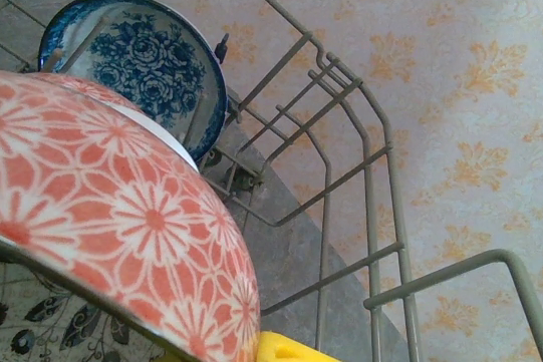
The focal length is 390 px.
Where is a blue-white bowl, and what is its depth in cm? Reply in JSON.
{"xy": [150, 54], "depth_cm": 27.2}
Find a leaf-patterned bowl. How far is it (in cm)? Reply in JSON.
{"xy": [75, 234], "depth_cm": 5.1}
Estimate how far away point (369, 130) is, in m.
0.444
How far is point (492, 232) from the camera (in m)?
0.415
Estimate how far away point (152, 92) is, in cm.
28.9
